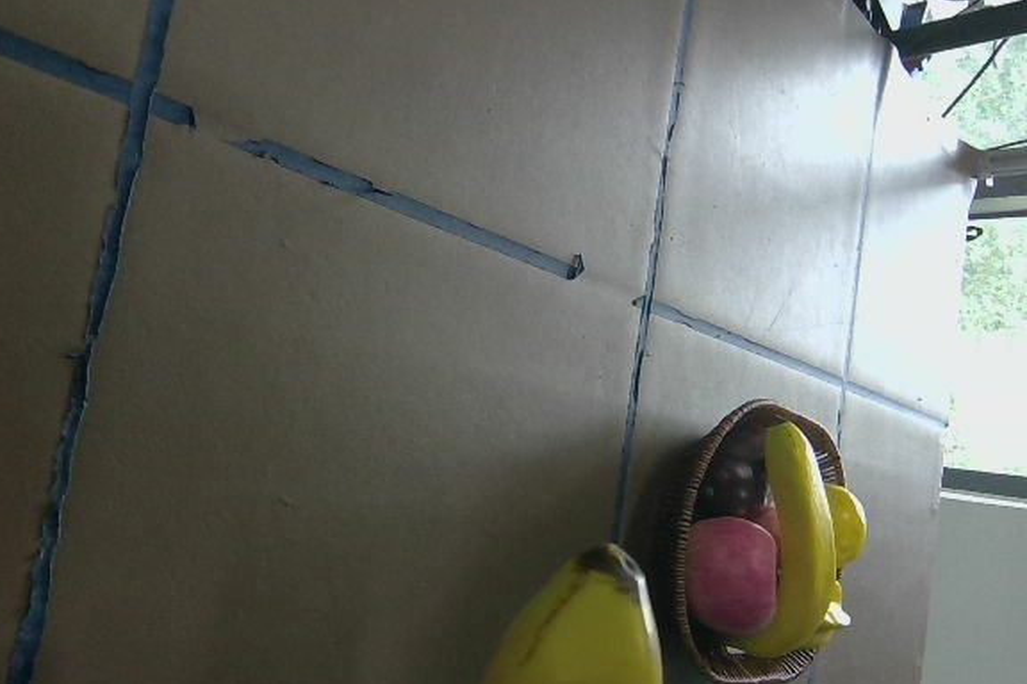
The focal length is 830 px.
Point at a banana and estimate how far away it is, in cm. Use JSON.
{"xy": [790, 464], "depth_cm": 60.2}
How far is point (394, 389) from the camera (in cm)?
44.9
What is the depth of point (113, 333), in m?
0.341
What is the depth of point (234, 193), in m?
0.377
